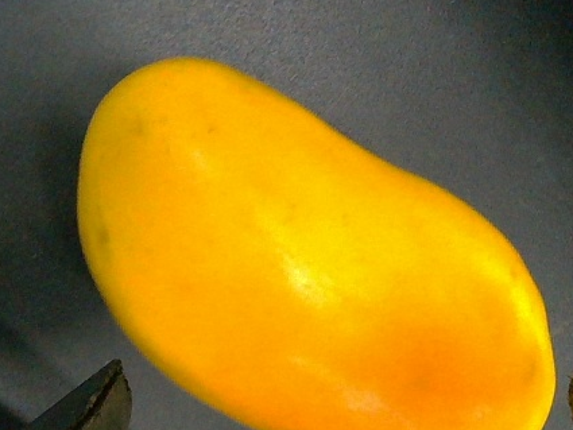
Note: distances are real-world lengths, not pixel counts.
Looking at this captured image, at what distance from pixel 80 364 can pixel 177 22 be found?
0.082 metres

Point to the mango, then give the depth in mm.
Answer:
(314, 275), 82 mm

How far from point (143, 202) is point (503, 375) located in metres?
0.069

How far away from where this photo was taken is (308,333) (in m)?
0.083

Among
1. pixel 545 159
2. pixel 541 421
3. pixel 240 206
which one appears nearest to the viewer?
pixel 240 206

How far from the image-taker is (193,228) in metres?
0.082

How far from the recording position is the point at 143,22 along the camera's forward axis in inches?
4.47

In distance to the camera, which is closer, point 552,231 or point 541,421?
point 541,421

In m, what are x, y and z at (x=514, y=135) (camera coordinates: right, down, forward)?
(0.061, -0.021, 0.145)

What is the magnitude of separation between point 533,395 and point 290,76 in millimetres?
84

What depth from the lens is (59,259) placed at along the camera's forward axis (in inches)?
4.78

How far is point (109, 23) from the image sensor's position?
112 mm

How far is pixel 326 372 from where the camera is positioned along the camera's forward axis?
3.34 inches

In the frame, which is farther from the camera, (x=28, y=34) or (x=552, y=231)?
(x=552, y=231)

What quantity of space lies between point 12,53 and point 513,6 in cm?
11.6

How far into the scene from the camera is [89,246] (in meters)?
0.089

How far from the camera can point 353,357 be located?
8.5cm

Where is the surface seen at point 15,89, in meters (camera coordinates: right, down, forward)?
(-0.055, -0.025, 0.110)
